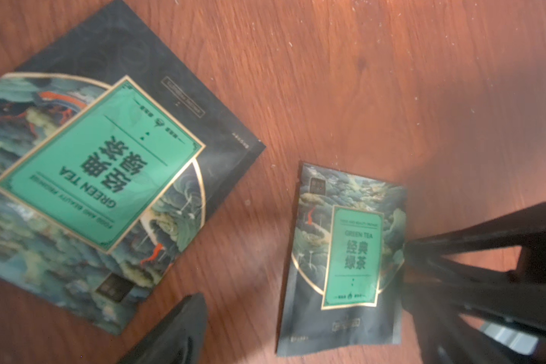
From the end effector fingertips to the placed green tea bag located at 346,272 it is 5.7 cm.
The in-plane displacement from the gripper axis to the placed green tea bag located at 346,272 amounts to 2.0 cm right and 3.4 cm down.
